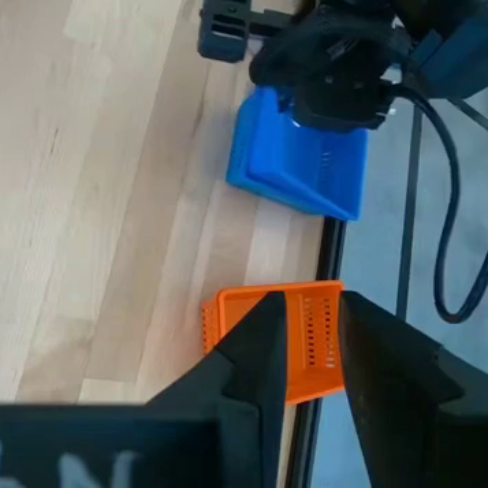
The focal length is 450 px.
[request] How much farther forward along the approach axis is the blue basket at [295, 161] than the fingertips? Answer in centimeters.
[reply] Around 42.5 centimeters.
